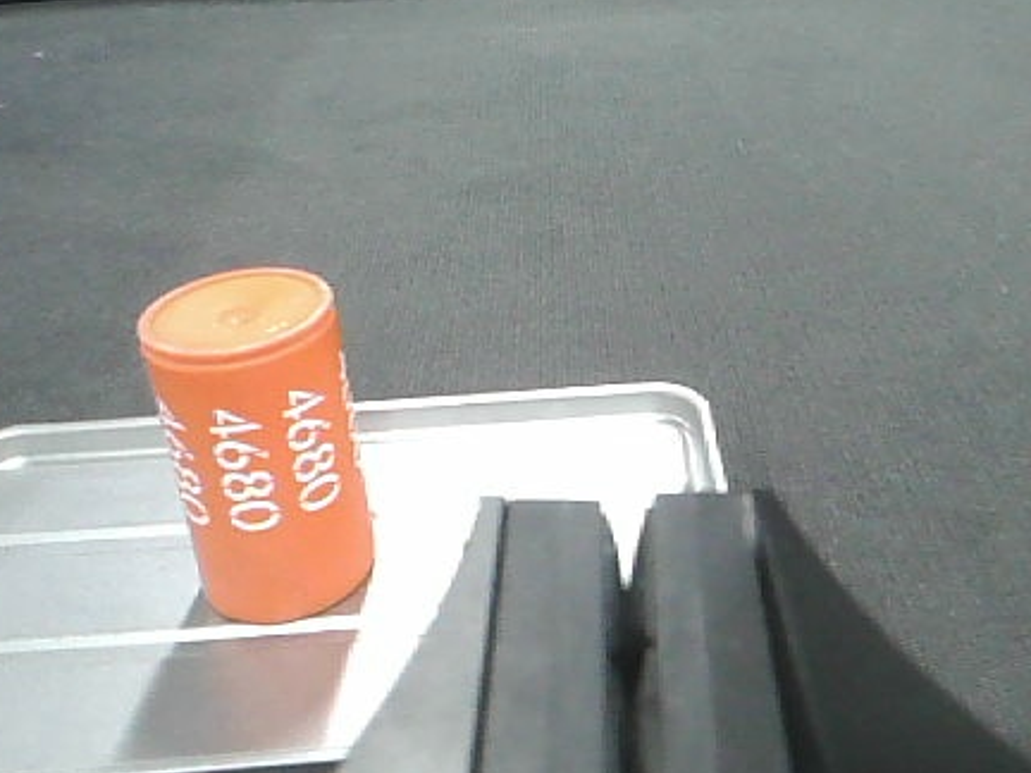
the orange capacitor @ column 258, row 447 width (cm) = 4.2
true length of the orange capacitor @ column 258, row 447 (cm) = 9.1
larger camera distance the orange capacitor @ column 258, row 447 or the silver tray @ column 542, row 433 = silver tray
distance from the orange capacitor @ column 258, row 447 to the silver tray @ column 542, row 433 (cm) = 11.3
